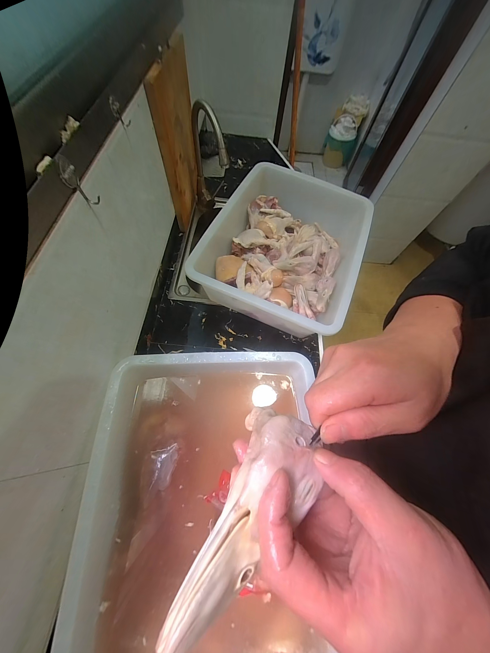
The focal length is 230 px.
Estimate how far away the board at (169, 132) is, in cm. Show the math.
Edge pixels: (165, 47), (185, 231)
Actual size ≈ 54.5 cm
Size in the image = √((185 - 165)² + (231 - 47)²) = 185 px
Depth = focal length × actual size / size in the image = 230 × 54.5 / 185 = 67.8 cm
